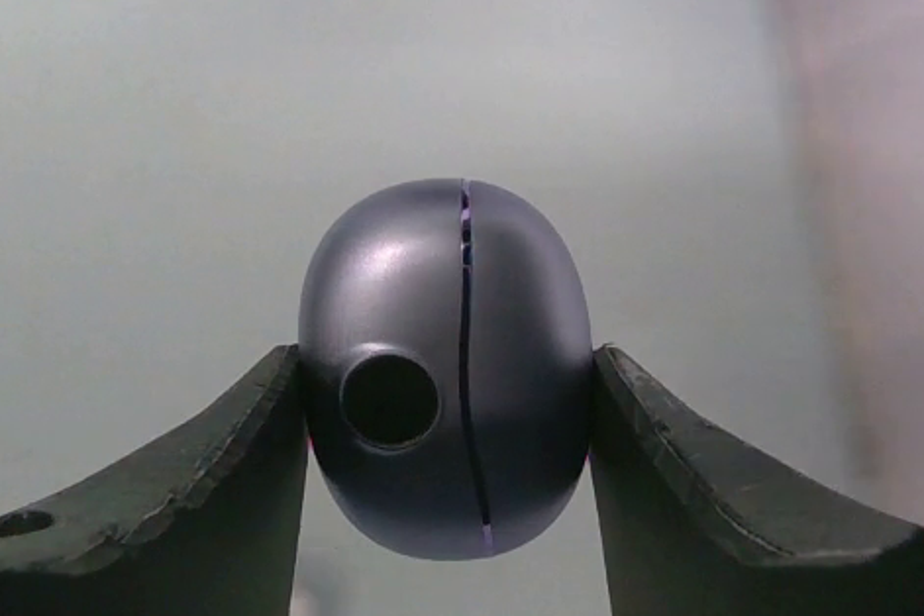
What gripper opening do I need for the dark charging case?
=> Around 46 mm
